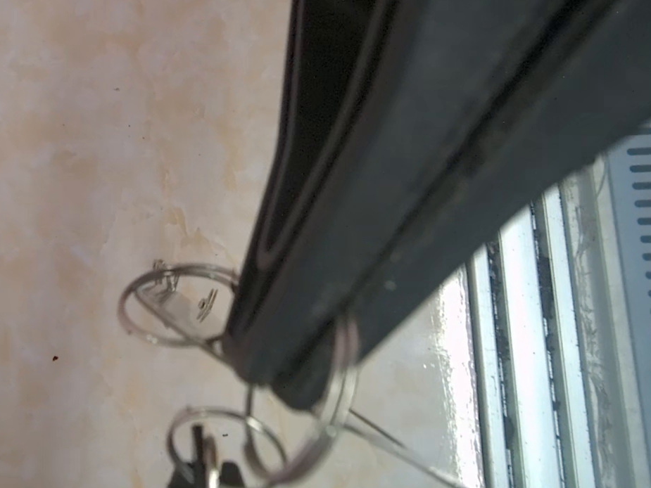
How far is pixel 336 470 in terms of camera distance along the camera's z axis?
34.0cm

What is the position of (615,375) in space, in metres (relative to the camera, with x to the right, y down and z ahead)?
(0.174, 0.076, 0.360)

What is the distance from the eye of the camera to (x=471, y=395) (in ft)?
1.161

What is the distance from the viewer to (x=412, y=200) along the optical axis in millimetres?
53

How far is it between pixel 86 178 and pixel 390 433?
28.5 centimetres

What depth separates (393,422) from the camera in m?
0.347

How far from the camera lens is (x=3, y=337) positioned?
0.327 meters

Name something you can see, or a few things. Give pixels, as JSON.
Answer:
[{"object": "wire ring", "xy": [207, 439]}]

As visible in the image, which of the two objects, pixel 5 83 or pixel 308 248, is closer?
pixel 308 248

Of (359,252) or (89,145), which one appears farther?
(89,145)

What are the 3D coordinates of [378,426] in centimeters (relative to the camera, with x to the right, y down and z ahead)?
(3.1, 11.5, 34.6)

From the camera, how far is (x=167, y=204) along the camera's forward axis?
350 millimetres

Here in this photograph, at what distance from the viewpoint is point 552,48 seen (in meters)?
0.052

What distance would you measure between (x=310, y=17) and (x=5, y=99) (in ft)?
1.267

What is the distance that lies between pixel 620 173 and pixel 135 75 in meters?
0.355

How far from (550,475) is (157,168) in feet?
1.078

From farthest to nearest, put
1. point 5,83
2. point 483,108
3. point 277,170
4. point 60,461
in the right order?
point 5,83, point 60,461, point 277,170, point 483,108

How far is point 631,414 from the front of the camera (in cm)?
35.8
